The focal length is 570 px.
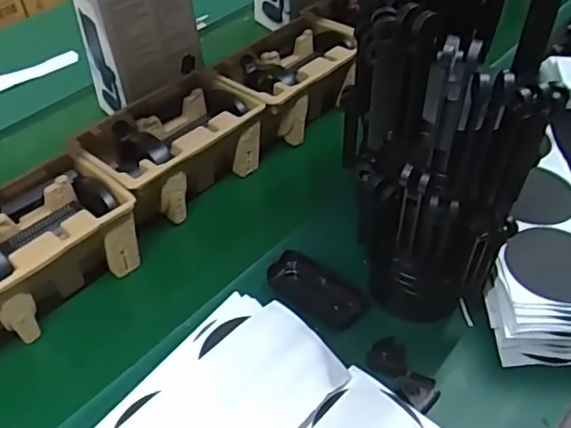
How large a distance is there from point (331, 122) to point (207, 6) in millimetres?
473

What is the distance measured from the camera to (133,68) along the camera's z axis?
807 mm

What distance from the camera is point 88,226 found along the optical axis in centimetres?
58.8

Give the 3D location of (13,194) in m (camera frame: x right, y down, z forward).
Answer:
(-0.311, -0.022, 0.635)

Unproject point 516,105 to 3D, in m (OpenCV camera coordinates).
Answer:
(0.158, -0.075, 0.398)

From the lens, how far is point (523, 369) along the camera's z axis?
588 millimetres

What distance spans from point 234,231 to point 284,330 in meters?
0.230

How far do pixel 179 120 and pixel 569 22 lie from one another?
78.4cm

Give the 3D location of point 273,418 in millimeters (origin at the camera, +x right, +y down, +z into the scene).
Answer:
(-11, 171, 476)

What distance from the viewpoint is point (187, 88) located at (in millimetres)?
783

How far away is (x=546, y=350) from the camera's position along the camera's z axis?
0.598 metres

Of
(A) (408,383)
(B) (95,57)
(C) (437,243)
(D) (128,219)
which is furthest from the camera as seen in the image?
(B) (95,57)

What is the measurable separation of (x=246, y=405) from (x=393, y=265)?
0.657 feet

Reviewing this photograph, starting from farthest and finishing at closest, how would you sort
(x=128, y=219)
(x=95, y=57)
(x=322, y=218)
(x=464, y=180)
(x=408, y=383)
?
(x=95, y=57) > (x=322, y=218) > (x=128, y=219) > (x=408, y=383) > (x=464, y=180)

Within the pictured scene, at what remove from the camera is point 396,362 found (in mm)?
572

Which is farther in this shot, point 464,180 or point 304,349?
point 304,349

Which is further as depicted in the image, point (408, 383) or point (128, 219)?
point (128, 219)

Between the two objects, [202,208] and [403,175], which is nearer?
[403,175]

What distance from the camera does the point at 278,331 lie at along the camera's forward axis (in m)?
0.532

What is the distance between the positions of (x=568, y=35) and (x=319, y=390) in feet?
2.801

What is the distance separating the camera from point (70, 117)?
91.5 centimetres

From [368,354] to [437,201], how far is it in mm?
188

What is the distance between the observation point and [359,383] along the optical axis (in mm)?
507
